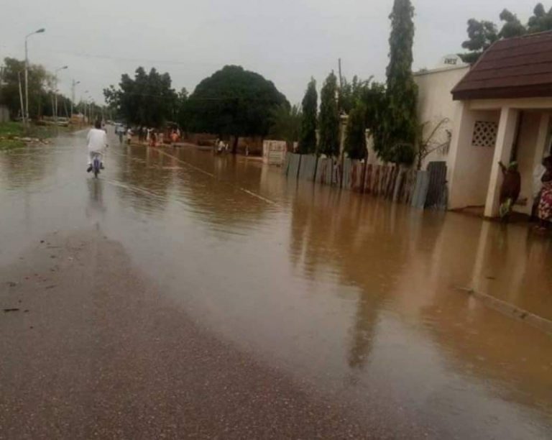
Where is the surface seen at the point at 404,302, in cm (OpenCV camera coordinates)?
(150, 96, 628)

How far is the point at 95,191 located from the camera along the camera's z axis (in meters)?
13.8

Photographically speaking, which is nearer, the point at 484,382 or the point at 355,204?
the point at 484,382

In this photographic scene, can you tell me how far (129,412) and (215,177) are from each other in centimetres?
1901

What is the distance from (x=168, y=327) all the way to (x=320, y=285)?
2429 millimetres

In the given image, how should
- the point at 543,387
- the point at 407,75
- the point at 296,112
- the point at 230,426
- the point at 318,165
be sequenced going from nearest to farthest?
the point at 230,426 → the point at 543,387 → the point at 407,75 → the point at 318,165 → the point at 296,112

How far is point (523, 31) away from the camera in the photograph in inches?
1085

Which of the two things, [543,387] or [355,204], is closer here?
[543,387]

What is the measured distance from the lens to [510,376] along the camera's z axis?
172 inches

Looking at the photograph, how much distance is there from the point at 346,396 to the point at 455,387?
0.92 meters

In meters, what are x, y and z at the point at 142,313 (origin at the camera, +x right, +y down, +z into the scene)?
(-1.27, 0.90, 5.13)

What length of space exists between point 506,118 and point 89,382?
41.6ft

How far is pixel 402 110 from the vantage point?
18.1 meters

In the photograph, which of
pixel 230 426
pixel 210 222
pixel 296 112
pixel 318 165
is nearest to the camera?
pixel 230 426

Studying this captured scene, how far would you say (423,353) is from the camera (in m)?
4.74

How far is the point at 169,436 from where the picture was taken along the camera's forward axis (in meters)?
3.15

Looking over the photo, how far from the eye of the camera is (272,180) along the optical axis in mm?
24203

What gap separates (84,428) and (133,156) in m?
29.3

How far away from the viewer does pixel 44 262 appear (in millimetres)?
6672

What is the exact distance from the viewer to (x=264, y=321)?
519 centimetres

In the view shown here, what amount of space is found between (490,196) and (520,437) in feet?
38.1

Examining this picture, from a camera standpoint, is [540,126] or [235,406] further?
[540,126]

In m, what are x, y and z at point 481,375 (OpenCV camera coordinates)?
(1.67, 1.26, 4.36)
